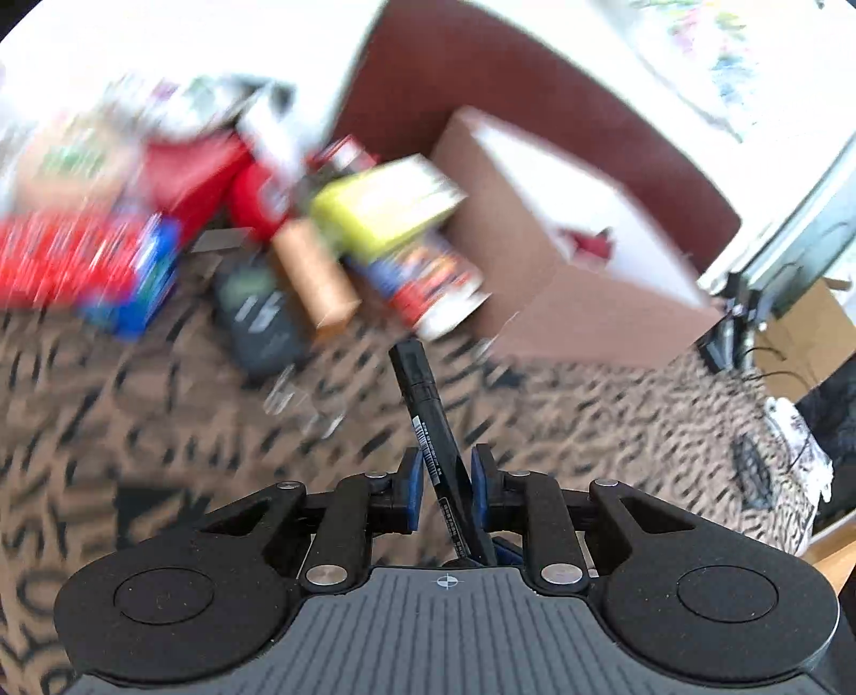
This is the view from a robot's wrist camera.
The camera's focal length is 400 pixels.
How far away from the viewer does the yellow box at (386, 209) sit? 291mm.
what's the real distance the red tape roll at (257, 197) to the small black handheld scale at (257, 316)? 107mm.
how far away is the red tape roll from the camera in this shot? 264mm.
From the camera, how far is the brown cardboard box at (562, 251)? 256mm.
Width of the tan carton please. 36mm.
